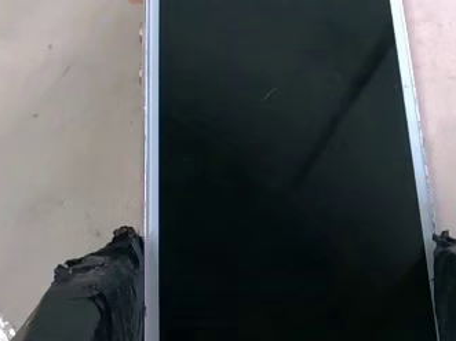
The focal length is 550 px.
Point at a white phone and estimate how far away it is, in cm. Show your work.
Location: (287, 193)
Edges: (145, 204), (430, 204)
Apparent size = 430 - 145 = 285 px
Actual size ≈ 5.3 cm
Distance from the camera = focal length × actual size / apparent size = 550 × 5.3 / 285 = 10.2 cm
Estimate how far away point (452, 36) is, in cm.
12.7
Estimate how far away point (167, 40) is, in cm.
11.0
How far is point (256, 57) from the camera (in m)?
0.110
